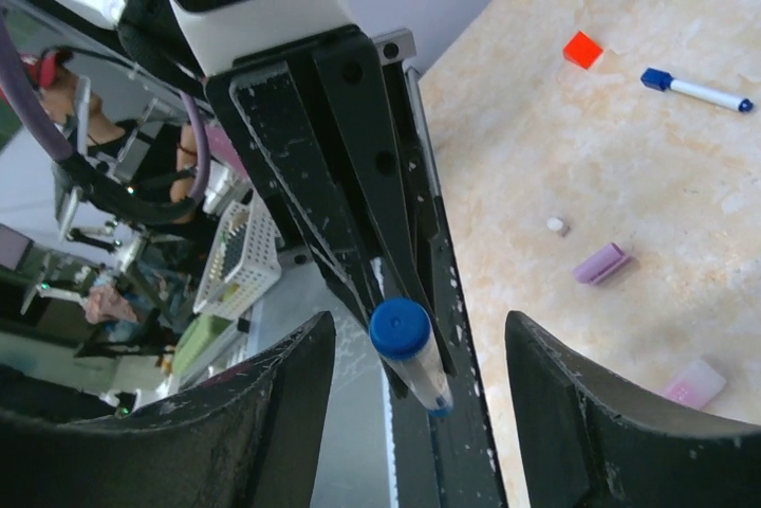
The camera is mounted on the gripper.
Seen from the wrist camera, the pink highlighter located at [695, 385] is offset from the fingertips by seventeen centimetres right.
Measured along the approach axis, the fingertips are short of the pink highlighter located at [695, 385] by four centimetres.
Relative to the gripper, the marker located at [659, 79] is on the right.
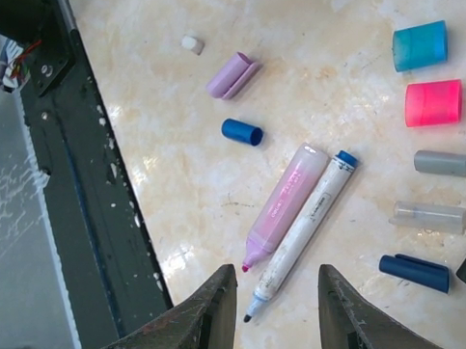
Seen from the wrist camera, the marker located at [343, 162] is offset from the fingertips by four centimetres right.
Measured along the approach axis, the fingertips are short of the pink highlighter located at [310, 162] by thirteen centimetres.
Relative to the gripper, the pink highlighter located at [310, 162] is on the right.
